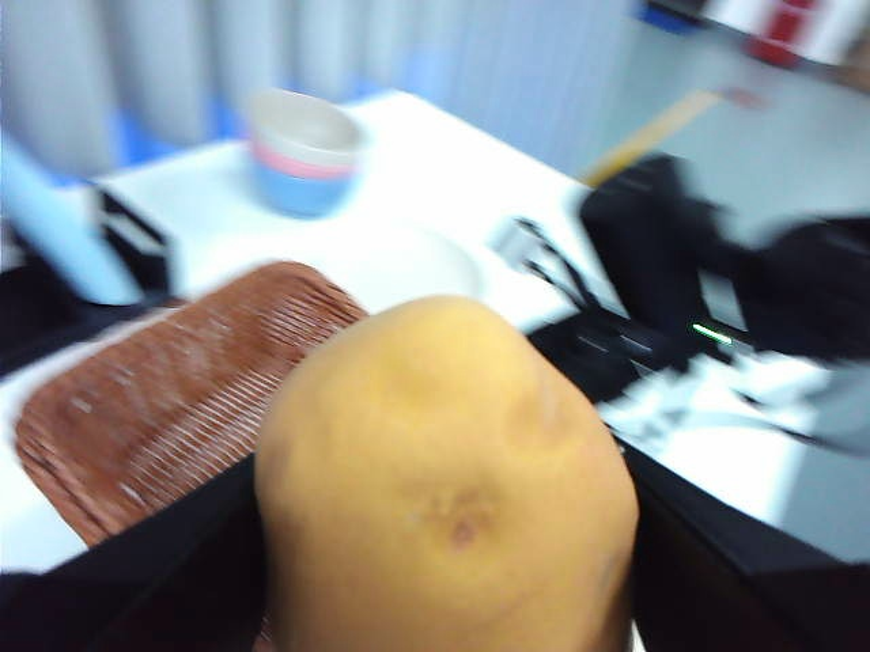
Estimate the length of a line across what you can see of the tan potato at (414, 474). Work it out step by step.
Physical size ≈ 5.8 cm
Edge pixels: (256, 474), (628, 474)
Size in the image = 628 - 256 = 372 px
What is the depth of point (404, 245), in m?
0.78
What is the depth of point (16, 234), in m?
0.51
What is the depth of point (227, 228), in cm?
73.0
